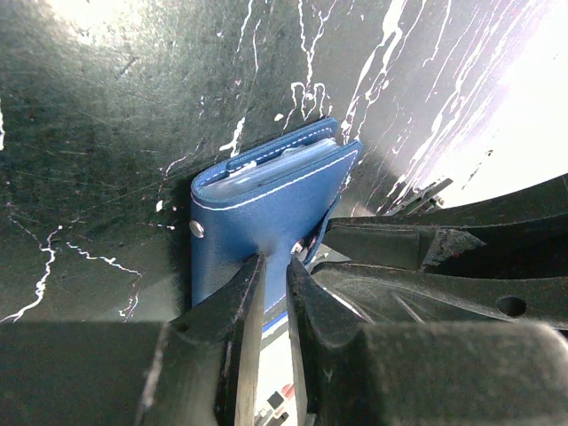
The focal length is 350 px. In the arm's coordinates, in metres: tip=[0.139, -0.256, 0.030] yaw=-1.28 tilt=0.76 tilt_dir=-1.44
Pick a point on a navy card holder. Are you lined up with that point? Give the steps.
Navy card holder: pixel (279, 217)
Where the gripper would land, going straight down: (269, 255)
Offset right in the image ~ 0.005 m
Offset up in the image ~ 0.024 m
Image right, in the arm's axes = (cos(yaw), sin(yaw)) = (cos(-1.28), sin(-1.28)) = (0.287, -0.958)
Image up, in the arm's axes = (-sin(yaw), cos(yaw)) = (0.958, 0.287)
Move = offset right * image right + offset up * image up = 0.005 * (0.287, -0.958) + 0.024 * (0.958, 0.287) = (0.024, 0.002) m
Goal = tip + move = (0.139, -0.256) + (0.024, 0.002) = (0.163, -0.254) m
Length of the move = sqrt(0.024**2 + 0.002**2) = 0.024 m
Lined up (within 0.02 m)? 0.024 >= 0.02, so no
